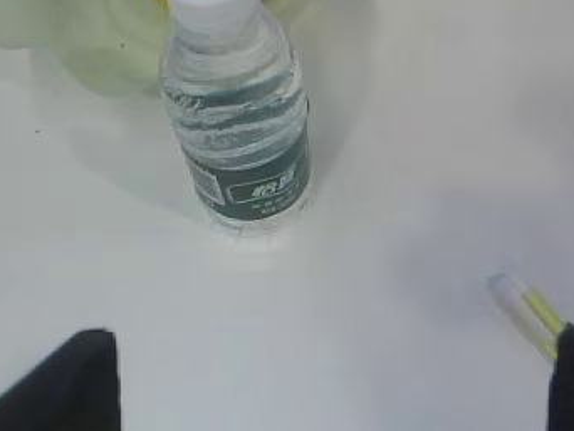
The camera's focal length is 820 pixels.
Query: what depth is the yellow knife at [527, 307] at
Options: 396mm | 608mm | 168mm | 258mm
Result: 396mm
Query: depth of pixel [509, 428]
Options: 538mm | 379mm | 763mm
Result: 379mm
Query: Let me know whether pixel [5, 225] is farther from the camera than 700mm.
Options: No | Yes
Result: No
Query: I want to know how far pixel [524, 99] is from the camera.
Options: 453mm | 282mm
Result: 453mm
